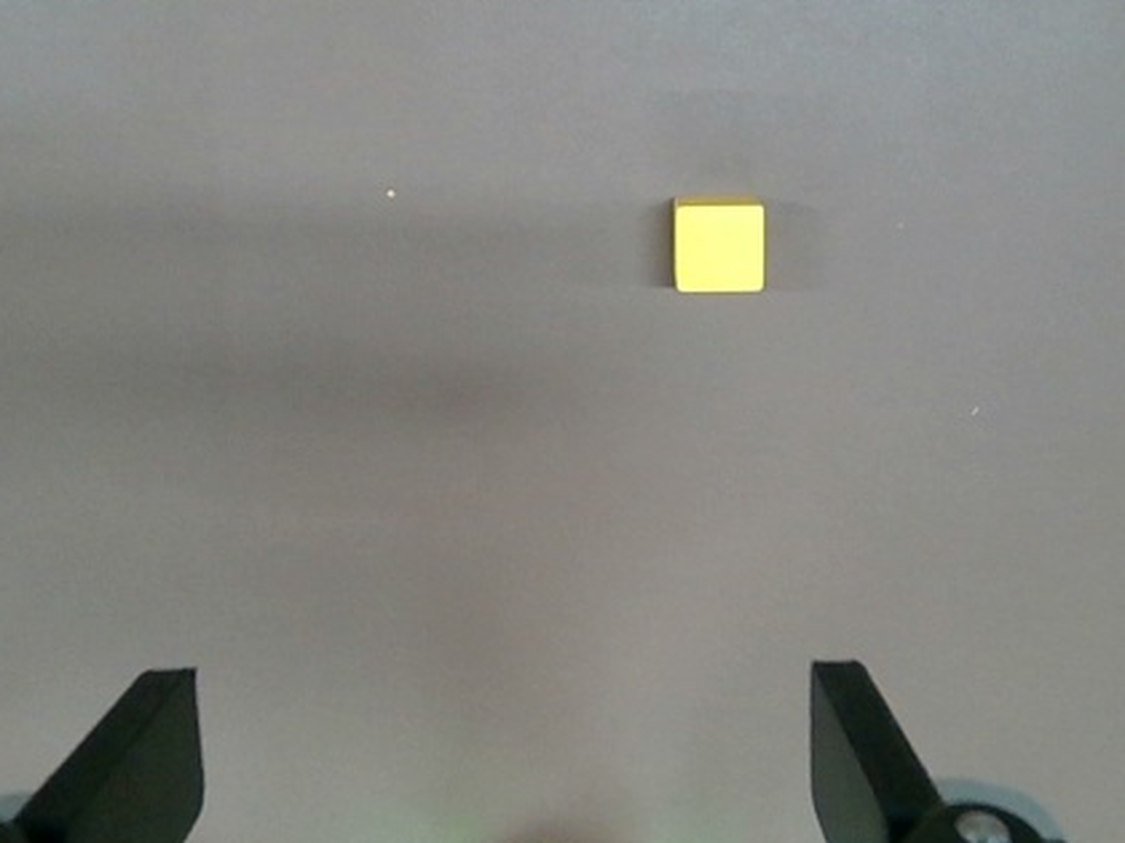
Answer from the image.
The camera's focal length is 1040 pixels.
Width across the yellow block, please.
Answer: 5.0 centimetres.
